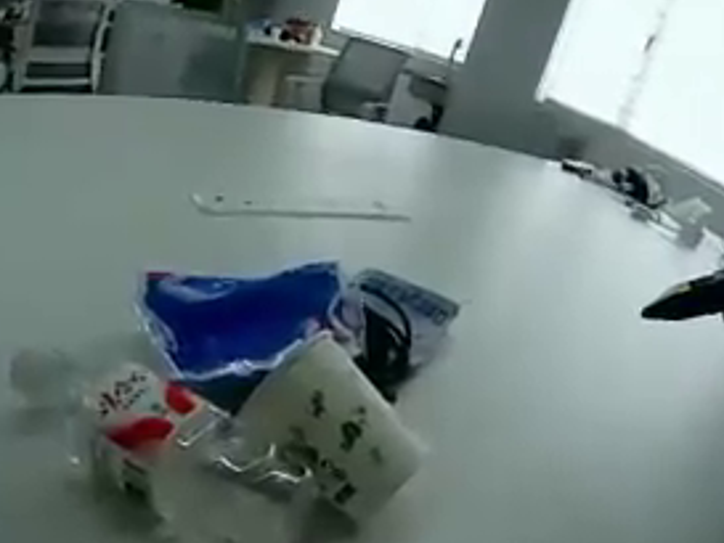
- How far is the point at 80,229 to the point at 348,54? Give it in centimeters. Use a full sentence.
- The straight-line distance between the point at 80,229 and the point at 348,54 is 315.2 centimetres.
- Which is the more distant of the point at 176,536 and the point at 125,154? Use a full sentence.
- Measured from the camera, the farther of the point at 176,536 and the point at 125,154 is the point at 125,154.
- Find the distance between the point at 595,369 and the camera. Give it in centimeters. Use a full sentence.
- The range from the camera to the point at 595,369 is 51.4 centimetres.
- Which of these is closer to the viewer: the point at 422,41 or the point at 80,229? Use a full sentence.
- Of the point at 422,41 and the point at 80,229, nearest the camera position is the point at 80,229.
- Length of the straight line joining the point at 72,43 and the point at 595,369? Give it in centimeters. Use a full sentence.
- Between the point at 72,43 and the point at 595,369, the distance is 304.1 centimetres.
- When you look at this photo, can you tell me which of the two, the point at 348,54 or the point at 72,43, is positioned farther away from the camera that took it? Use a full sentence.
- Comparing the point at 72,43 and the point at 348,54, the more distant object is the point at 348,54.
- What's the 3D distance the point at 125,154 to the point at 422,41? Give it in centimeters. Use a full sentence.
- The distance of the point at 125,154 from the point at 422,41 is about 354.5 centimetres.
